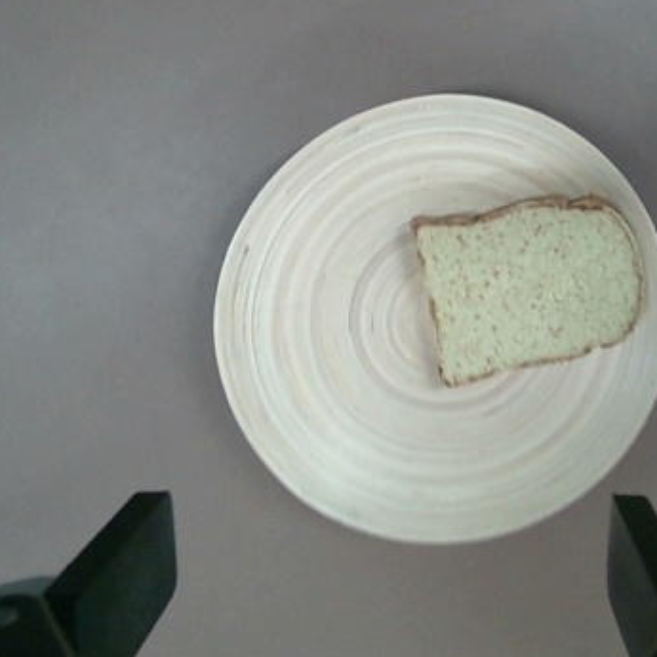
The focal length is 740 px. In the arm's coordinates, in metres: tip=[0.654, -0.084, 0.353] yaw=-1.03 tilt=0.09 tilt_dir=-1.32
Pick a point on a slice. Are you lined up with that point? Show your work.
Slice: at (532, 280)
Going straight down, the gripper lands at: (378, 296)
Error right in the picture ≈ 0.099 m
Error up in the picture ≈ 0.010 m
Picture right, in the arm's axes = (cos(yaw), sin(yaw)) = (cos(-1.03), sin(-1.03)) = (0.515, -0.857)
Picture up, in the arm's axes = (-sin(yaw), cos(yaw)) = (0.857, 0.515)
Move = error right * picture right + error up * picture up = 0.099 * (0.515, -0.857) + 0.010 * (0.857, 0.515) = (0.060, -0.080) m
New position = tip + move = (0.654, -0.084) + (0.060, -0.080) = (0.714, -0.164) m
Distance to move = sqrt(0.060^2 + (-0.080)^2) = 0.100 m
Lined up (within 0.02 m)? 0.100 >= 0.02, so no
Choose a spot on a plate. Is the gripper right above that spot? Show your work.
Plate: at (400, 456)
Going straight down, the gripper lands at: (378, 296)
Error right in the picture ≈ 0.011 m
Error up in the picture ≈ -0.113 m
Picture right, in the arm's axes = (cos(yaw), sin(yaw)) = (cos(-1.03), sin(-1.03)) = (0.515, -0.857)
Picture up, in the arm's axes = (-sin(yaw), cos(yaw)) = (0.857, 0.515)
Move = error right * picture right + error up * picture up = 0.011 * (0.515, -0.857) + (-0.113) * (0.857, 0.515) = (-0.091, -0.068) m
New position = tip + move = (0.654, -0.084) + (-0.091, -0.068) = (0.563, -0.152) m
Distance to move = sqrt((-0.091)^2 + (-0.068)^2) = 0.114 m
Lined up (within 0.02 m)? 0.114 >= 0.02, so no
